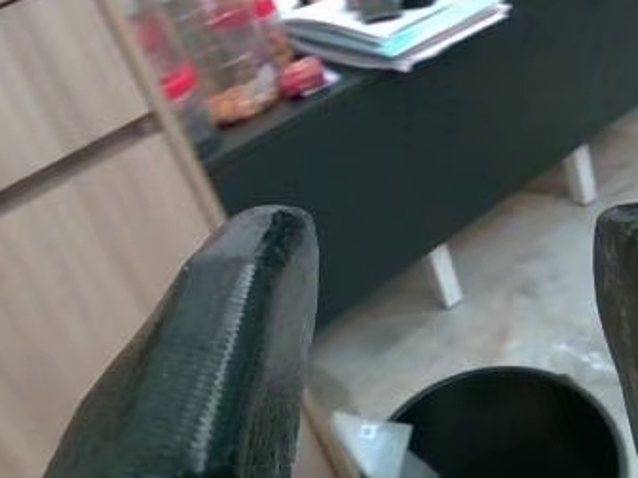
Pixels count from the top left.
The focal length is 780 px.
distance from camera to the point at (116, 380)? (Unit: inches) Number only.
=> 2.7
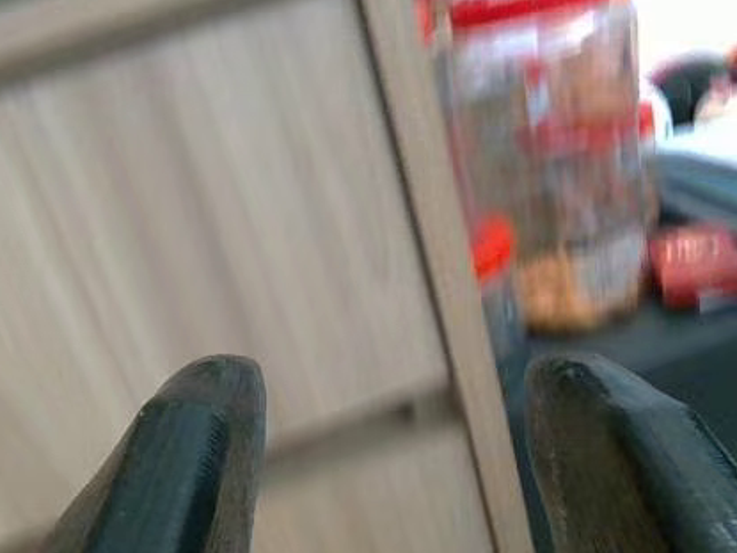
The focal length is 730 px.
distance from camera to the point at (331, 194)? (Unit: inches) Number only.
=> 9.5
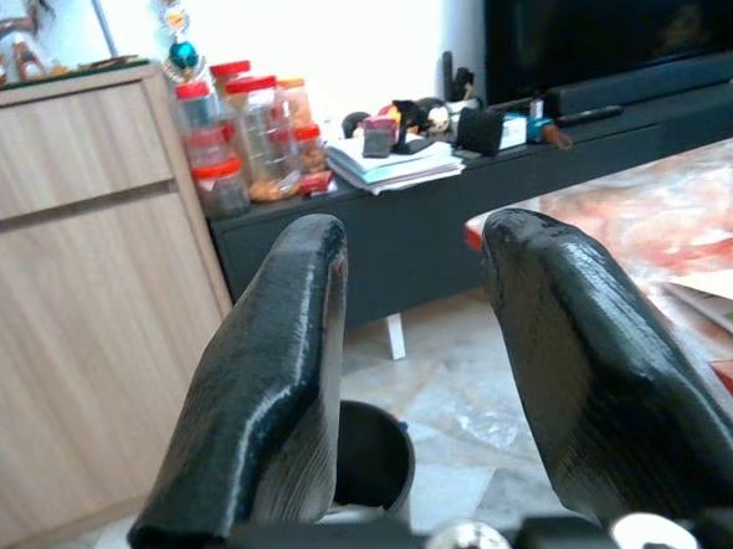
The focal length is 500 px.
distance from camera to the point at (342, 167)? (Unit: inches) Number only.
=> 44.8
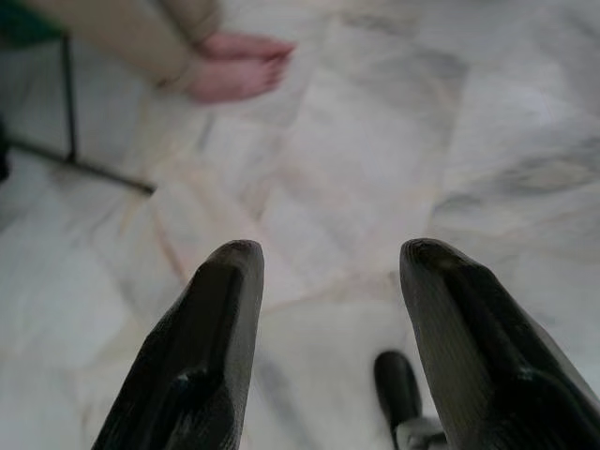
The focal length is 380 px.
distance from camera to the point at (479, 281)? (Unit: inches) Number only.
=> 2.8
